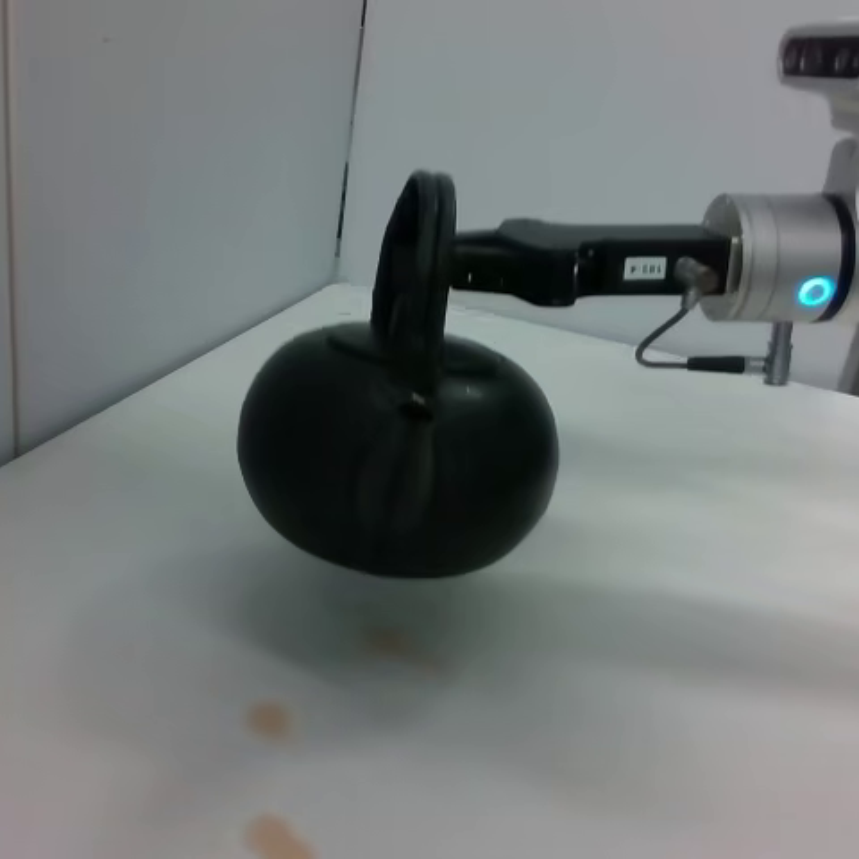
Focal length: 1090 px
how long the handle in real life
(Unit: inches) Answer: At full length, the handle measures close to 2.9 in.
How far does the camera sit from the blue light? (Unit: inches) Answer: The range from the camera to the blue light is 17.1 in.
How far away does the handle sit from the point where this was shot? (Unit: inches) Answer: Looking through the camera, the handle is about 14.9 in away.
